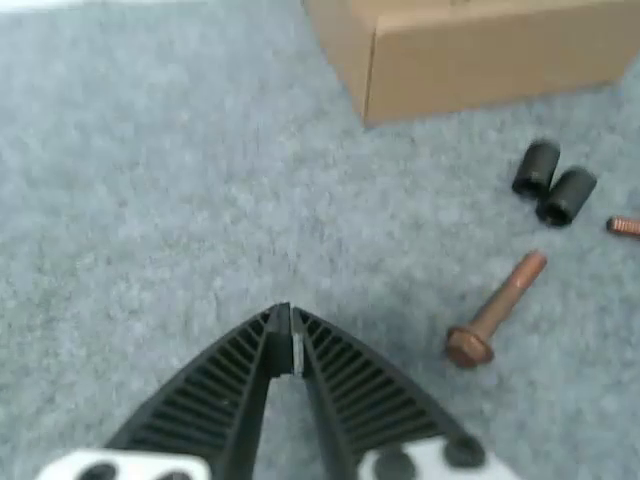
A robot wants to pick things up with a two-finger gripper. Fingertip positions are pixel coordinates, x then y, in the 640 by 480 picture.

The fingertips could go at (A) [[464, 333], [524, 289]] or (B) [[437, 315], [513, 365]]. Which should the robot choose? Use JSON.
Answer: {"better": "B", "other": "too_narrow"}

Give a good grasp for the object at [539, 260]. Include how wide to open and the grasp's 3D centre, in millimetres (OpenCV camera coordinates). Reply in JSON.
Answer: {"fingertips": [[466, 286], [535, 326]], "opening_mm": 34, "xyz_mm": [84, 30, 209]}

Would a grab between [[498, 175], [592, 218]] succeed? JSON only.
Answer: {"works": true}

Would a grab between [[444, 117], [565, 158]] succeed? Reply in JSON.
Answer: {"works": false, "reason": "slips"}

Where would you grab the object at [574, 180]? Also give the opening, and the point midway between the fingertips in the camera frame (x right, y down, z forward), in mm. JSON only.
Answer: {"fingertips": [[494, 166], [604, 215]], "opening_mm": 62, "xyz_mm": [127, -28, 251]}

